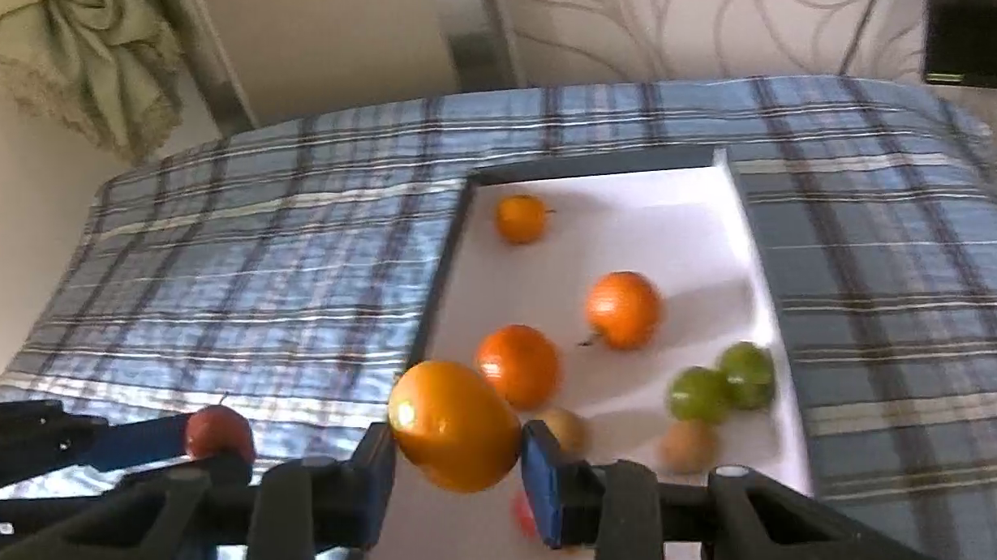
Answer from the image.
In this image, the depth of the tray is roughly 15 inches.
The depth at the orange at column 454, row 429 is 5 inches.
